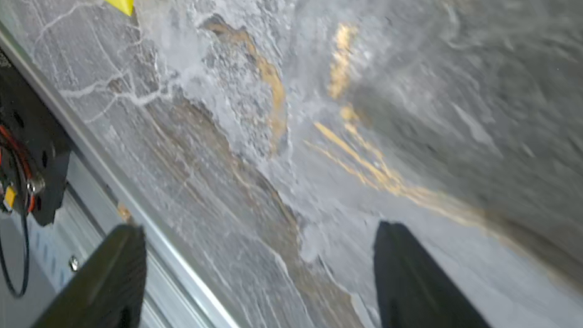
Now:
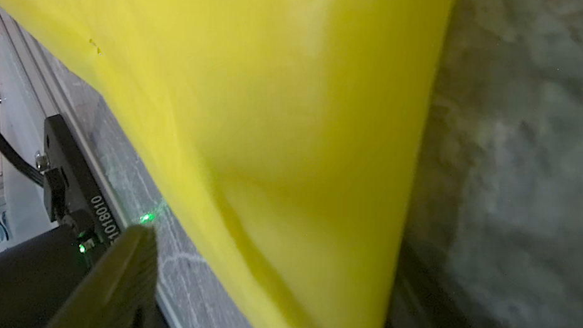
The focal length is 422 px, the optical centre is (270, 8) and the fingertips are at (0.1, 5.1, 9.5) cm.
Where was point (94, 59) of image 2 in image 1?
out of view
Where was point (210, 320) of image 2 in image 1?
[65, 60]
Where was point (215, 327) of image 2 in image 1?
[67, 63]
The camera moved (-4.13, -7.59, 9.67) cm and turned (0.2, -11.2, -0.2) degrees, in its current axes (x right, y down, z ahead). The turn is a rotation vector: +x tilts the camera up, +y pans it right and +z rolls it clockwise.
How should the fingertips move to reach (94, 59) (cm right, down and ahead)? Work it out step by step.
Match in image 1: out of view, so can't triangulate
Estimated depth ≈ 15.5 cm
Right of the camera = (x − centre x) × depth / focal length = (94 − 270) × 15.5 / 422 = -6.5 cm
Down from the camera = (y − centre y) × depth / focal length = (59 − 8) × 15.5 / 422 = 1.9 cm
Offset = (right, down, depth) − fingertips = (-6.5, 1.9, 15.5) − (0.1, 5.1, 9.5) = (-6.6, -3.2, 6.0) cm
Is that point where the fingertips would close? no
